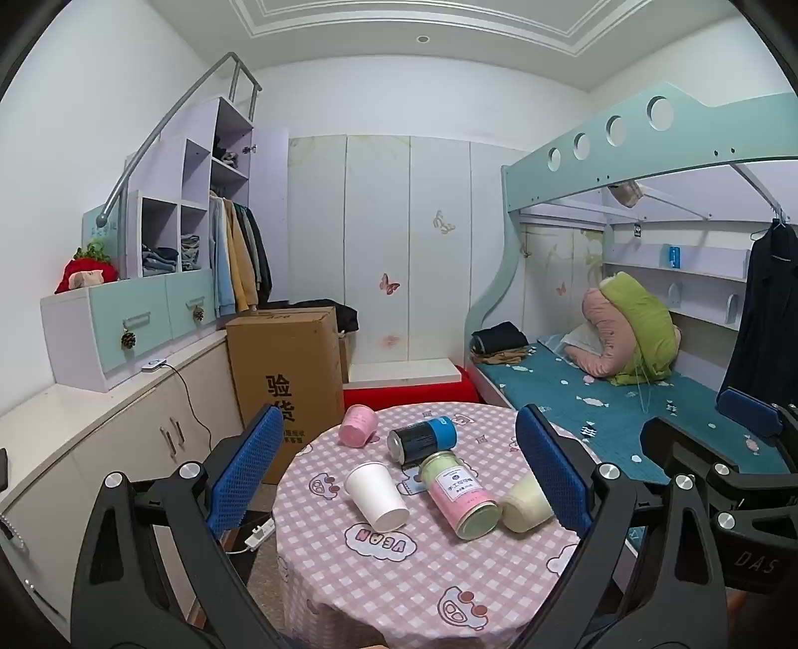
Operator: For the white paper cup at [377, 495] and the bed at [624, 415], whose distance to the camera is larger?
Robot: bed
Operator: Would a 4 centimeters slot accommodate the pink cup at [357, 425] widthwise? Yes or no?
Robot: no
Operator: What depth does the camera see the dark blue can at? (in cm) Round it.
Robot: 49
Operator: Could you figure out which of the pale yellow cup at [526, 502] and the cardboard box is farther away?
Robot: cardboard box
